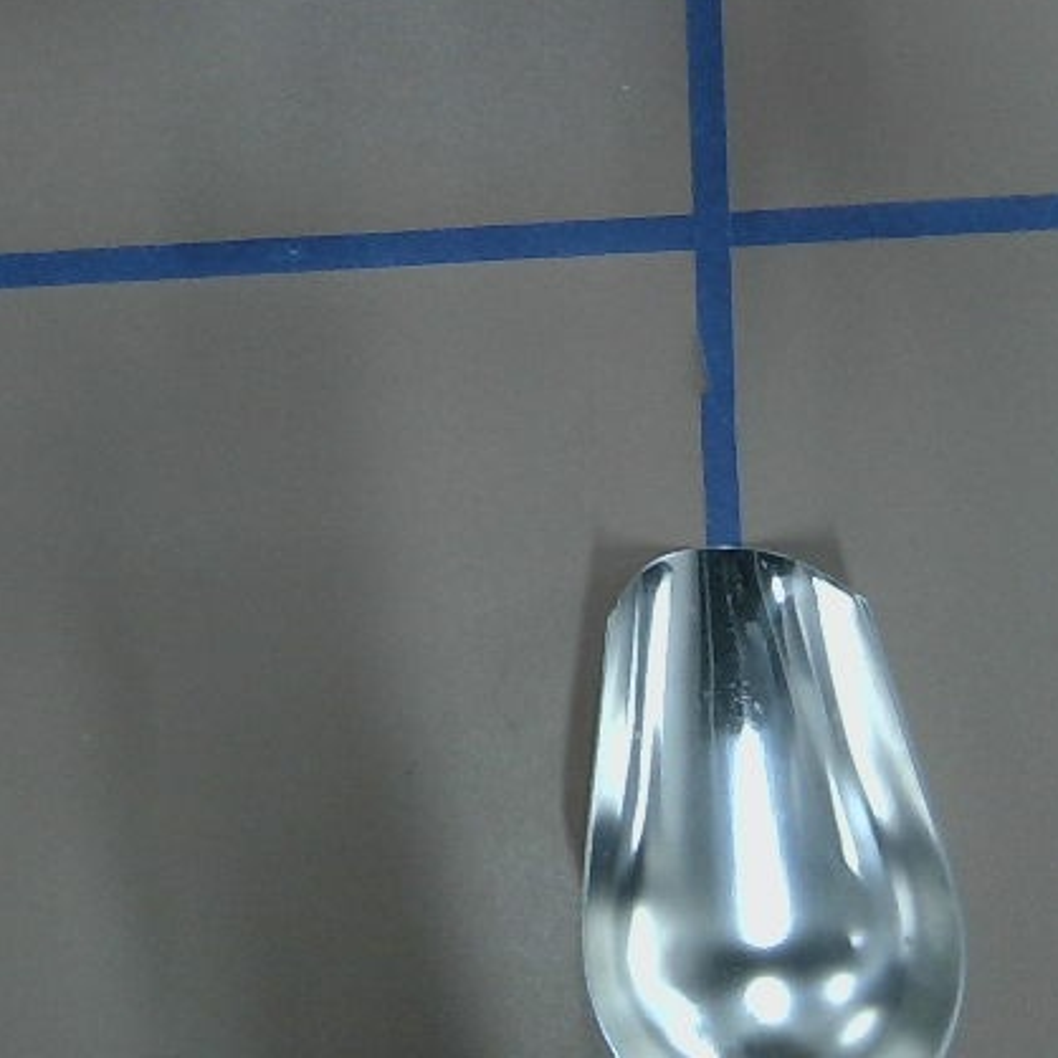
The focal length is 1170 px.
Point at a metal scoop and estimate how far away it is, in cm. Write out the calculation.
Position in the image: (773, 831)
Endpoints: (588, 803), (930, 803)
Apparent size = 930 − 588 = 342 px
Actual size ≈ 9.2 cm
Distance from the camera = focal length × actual size / apparent size = 1170 × 9.2 / 342 = 31.5 cm
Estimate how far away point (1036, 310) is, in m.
0.328
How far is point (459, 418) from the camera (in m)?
0.336
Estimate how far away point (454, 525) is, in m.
0.337
